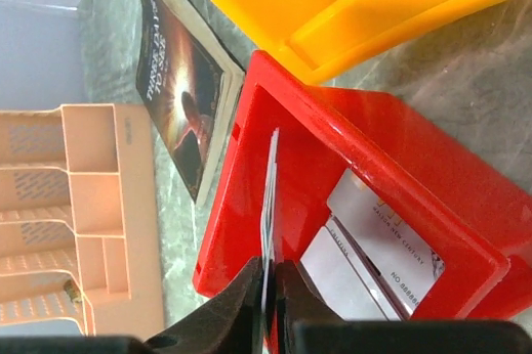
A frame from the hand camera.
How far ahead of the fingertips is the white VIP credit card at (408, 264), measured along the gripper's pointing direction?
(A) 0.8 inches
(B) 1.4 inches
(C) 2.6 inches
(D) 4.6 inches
A
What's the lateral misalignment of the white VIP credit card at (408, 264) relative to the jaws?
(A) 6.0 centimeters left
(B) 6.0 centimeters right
B
